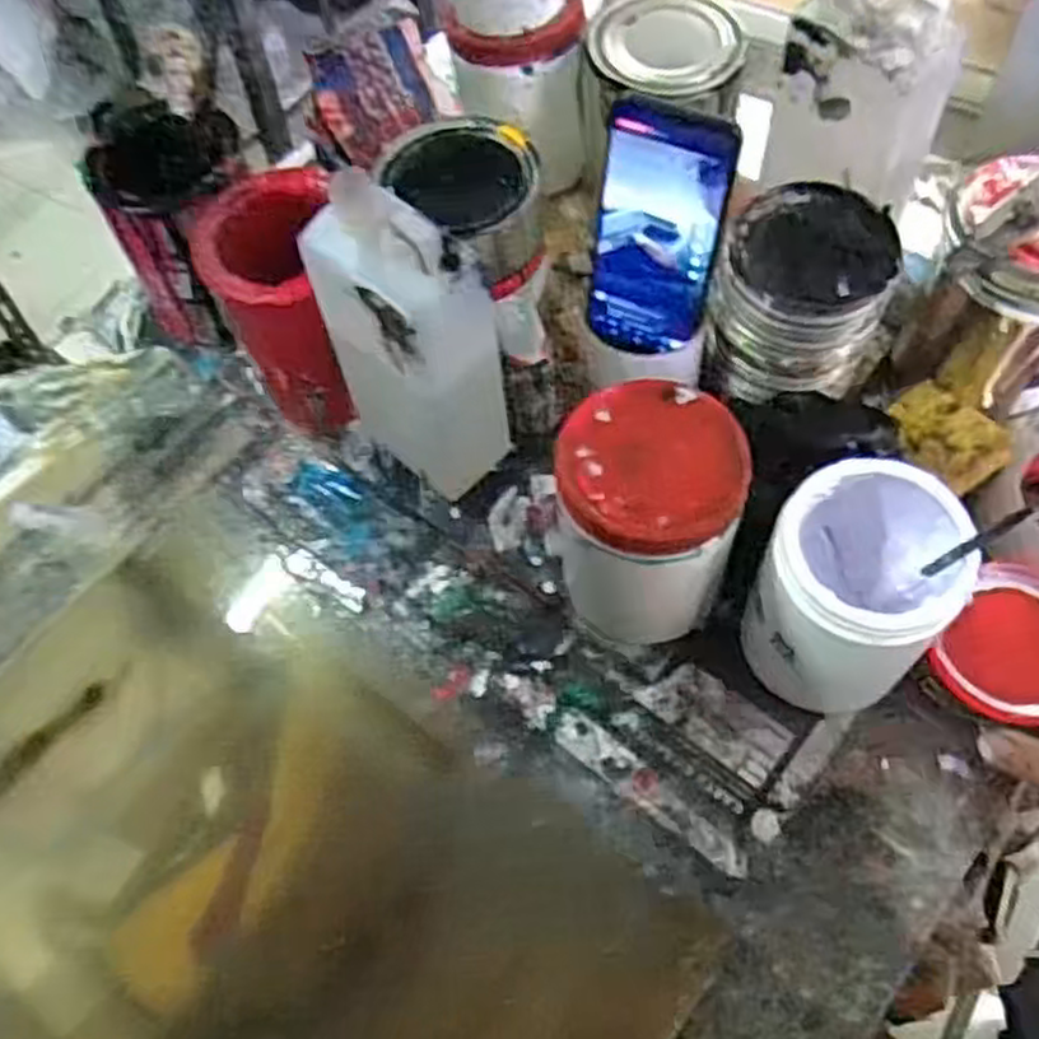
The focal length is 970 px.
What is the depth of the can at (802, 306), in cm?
62.2
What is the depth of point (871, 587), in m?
0.507
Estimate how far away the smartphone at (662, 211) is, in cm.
58.1
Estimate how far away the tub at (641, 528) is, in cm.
57.4
